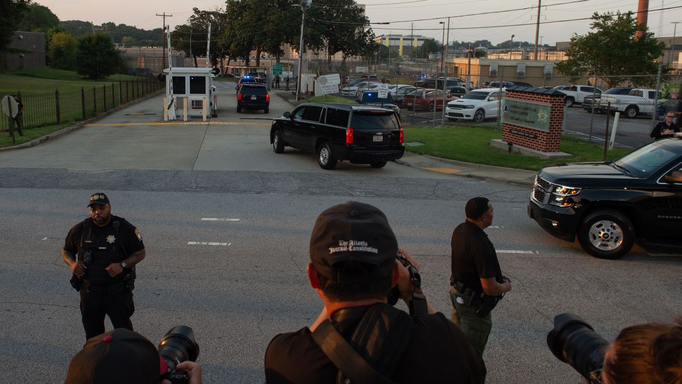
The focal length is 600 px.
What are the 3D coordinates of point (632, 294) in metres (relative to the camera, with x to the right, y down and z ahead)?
(3.50, 1.23, 7.22)

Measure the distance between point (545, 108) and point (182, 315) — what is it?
45.7 feet

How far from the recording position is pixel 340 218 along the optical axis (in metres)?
2.19

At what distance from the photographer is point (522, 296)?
23.0 ft

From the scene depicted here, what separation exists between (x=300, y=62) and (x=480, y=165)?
27.6 m

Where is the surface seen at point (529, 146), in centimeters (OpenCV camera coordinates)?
(574, -137, 1831)

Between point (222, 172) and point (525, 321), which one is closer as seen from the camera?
point (525, 321)

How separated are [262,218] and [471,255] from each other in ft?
21.3

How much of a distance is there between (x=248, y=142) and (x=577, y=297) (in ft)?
50.2

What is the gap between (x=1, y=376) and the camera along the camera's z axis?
4.90 m

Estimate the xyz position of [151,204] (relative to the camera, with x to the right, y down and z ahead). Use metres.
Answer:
(-3.63, 0.23, 11.49)

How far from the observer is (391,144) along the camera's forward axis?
51.0 feet

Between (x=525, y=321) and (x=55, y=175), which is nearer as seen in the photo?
(x=525, y=321)

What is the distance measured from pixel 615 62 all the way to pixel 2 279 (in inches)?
1545

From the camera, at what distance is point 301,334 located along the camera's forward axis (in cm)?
212

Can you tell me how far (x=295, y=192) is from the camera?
1282 centimetres

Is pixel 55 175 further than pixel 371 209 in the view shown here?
Yes

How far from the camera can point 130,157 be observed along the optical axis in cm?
1702

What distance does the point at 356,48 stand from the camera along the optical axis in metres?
72.4

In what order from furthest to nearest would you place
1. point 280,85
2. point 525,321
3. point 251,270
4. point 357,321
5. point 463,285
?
point 280,85 > point 251,270 > point 525,321 > point 463,285 > point 357,321

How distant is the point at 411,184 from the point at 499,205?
8.26 ft

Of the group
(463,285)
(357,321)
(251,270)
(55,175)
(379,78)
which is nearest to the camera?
(357,321)

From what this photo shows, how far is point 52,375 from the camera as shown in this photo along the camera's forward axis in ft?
16.2
